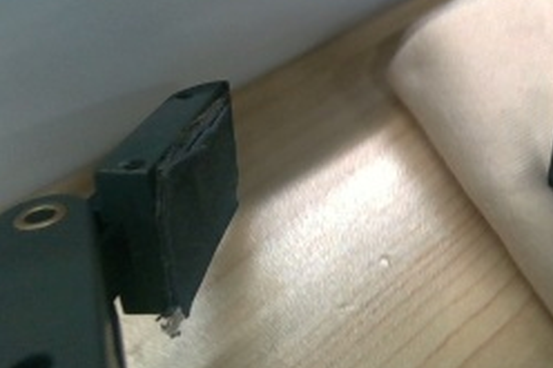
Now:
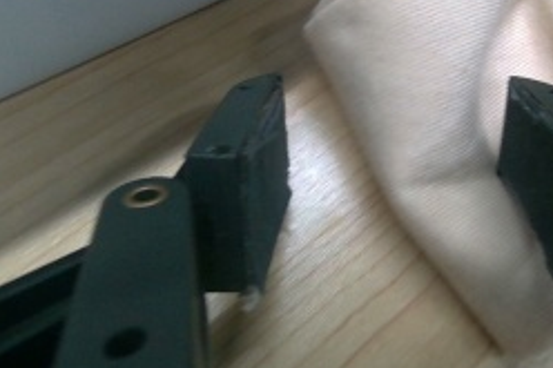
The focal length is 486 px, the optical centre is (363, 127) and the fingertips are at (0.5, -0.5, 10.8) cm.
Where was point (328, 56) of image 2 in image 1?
[407, 95]
